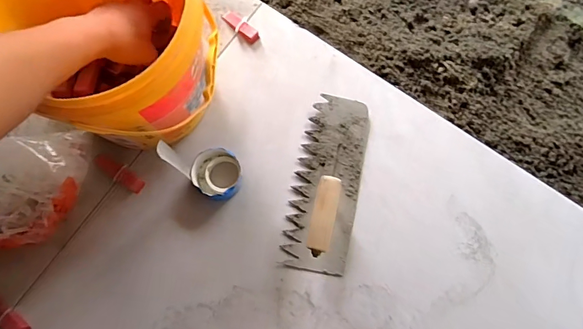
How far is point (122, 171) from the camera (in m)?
0.621
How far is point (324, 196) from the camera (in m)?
0.564
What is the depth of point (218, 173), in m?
0.597
